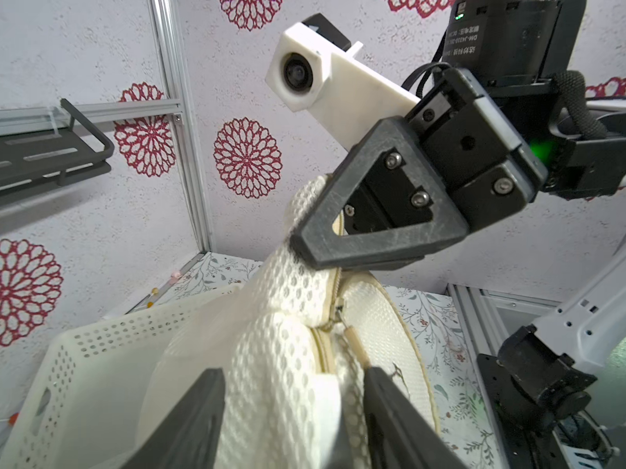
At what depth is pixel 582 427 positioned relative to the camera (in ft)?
1.415

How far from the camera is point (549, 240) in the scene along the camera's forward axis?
62.2 cm

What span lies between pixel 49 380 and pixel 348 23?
0.796 meters

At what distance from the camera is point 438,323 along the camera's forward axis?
0.605 m

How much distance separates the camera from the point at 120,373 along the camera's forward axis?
455mm

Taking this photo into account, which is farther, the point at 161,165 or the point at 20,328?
the point at 161,165

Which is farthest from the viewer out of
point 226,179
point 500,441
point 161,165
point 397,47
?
point 226,179

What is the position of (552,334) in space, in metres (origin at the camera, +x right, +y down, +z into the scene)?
(0.322, 0.127, 0.377)

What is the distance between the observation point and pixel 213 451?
0.262ft

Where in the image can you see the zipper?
(331,324)

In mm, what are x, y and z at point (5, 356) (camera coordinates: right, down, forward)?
(-511, 190, 404)

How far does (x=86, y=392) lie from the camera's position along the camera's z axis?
42.2cm

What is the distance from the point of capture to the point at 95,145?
466 millimetres

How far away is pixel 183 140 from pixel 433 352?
30.40 inches

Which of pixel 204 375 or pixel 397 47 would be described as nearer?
pixel 204 375

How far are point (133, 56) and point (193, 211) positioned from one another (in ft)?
1.270

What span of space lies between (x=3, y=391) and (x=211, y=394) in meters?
0.620

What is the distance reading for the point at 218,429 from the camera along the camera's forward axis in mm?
82
